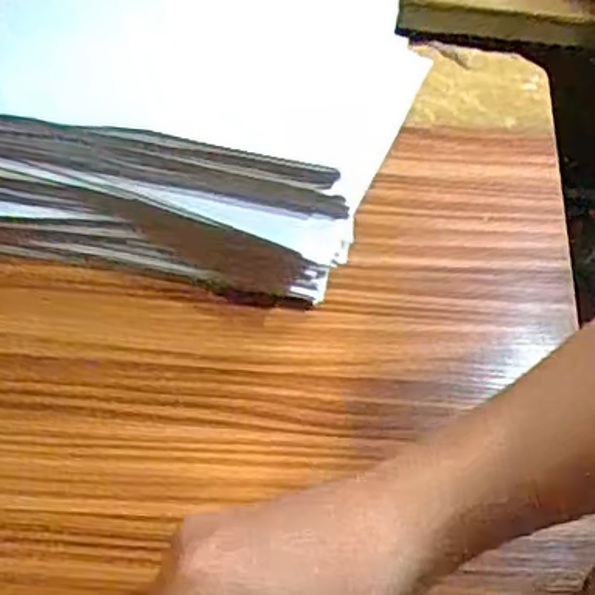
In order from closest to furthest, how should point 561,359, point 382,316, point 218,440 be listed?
point 561,359 → point 218,440 → point 382,316

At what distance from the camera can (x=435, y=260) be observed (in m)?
0.606

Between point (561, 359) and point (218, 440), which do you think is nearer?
point (561, 359)

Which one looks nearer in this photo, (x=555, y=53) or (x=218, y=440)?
(x=218, y=440)

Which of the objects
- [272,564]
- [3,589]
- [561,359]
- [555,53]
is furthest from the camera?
[555,53]

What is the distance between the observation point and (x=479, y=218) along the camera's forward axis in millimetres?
633

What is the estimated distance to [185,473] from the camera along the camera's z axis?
0.509m

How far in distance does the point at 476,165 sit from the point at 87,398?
328 millimetres

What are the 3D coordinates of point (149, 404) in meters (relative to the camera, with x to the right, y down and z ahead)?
(-0.088, 0.064, 0.534)

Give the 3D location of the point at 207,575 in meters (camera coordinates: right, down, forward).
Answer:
(-0.033, 0.101, 0.321)

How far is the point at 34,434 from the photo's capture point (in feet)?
1.706

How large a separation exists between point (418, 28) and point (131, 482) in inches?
19.24

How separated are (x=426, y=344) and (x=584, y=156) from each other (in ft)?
1.317

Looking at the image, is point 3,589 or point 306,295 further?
point 306,295

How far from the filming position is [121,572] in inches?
18.59

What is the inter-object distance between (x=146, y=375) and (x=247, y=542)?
233 mm

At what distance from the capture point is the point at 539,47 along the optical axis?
2.614 feet

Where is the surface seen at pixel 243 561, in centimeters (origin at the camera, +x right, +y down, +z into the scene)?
(-2.0, 9.6, 32.1)

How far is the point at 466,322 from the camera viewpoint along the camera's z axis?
578 mm

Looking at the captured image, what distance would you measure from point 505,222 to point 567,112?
266mm

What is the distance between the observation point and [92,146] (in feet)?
1.659

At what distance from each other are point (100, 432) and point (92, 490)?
36mm

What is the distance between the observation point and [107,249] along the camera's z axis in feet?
1.875
